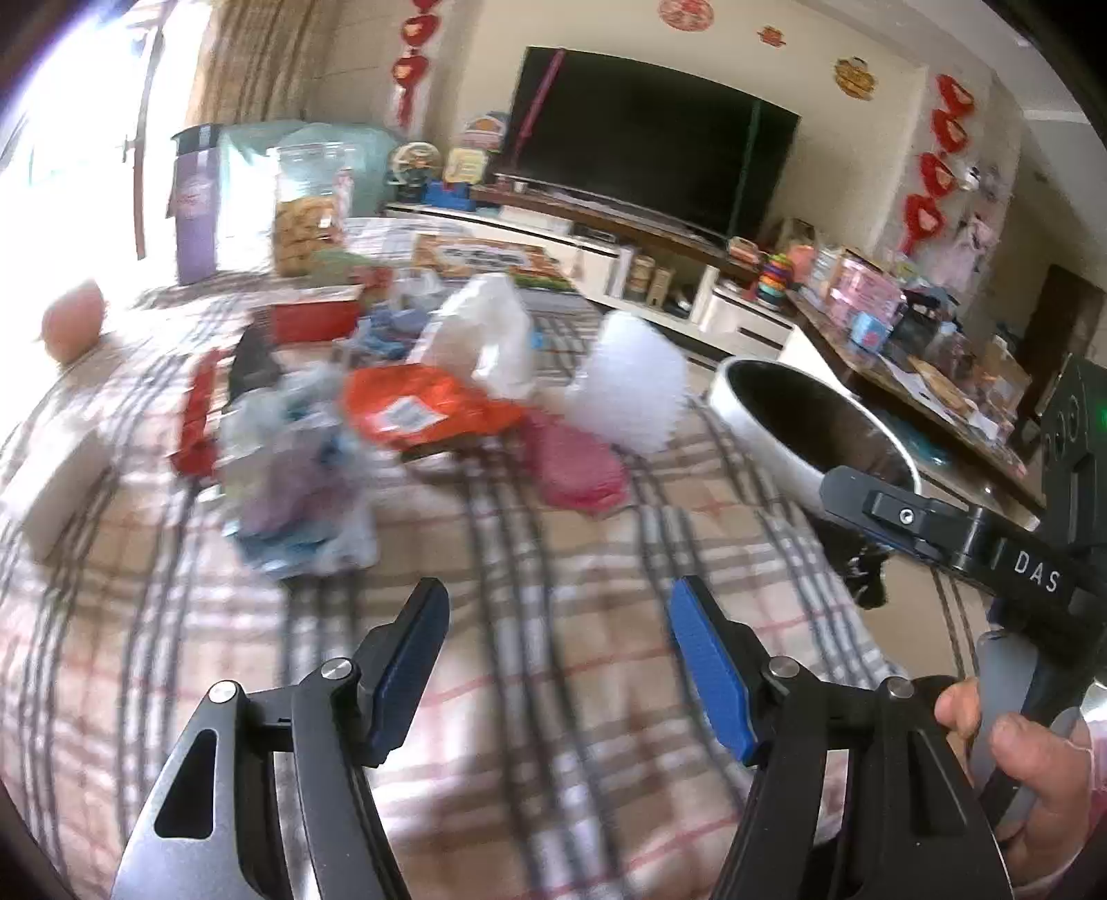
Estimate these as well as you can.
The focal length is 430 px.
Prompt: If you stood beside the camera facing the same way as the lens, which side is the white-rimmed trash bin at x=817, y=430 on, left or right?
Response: right

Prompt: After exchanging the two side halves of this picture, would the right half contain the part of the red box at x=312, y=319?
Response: yes

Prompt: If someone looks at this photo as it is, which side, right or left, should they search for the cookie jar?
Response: left

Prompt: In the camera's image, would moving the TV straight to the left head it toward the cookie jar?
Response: yes

